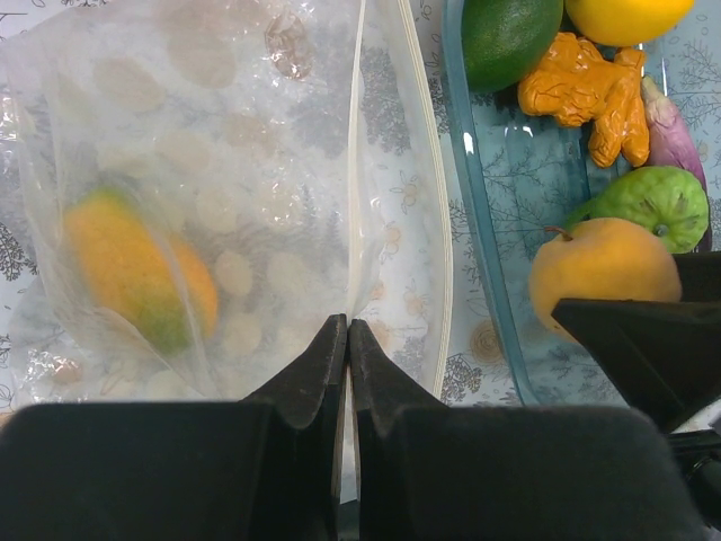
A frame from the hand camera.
**How far into the scene is pixel column 55, row 281, counting from the camera? In m, please. Round it.**
0.28

**What's the camera depth reading for pixel column 704, row 377? In m, please. Round it.**
0.19

**Tell me how far into the scene pixel column 519, row 18 sits, measured from the camera. In m, please. Round it.**
0.27

**Relative to the camera, is pixel column 284, row 33 farther off than pixel column 513, row 184? (Y/N)**
N.

**From where this photo was taken, how far away is pixel column 106, row 356? In m, please. Round it.**
0.30

**I'm checking: pixel column 487, row 63 further than 0.2 m from the camera? (Y/N)**
Y.

**So how far is pixel column 487, row 63 from pixel column 519, row 18? In m, please. Round it.**
0.03

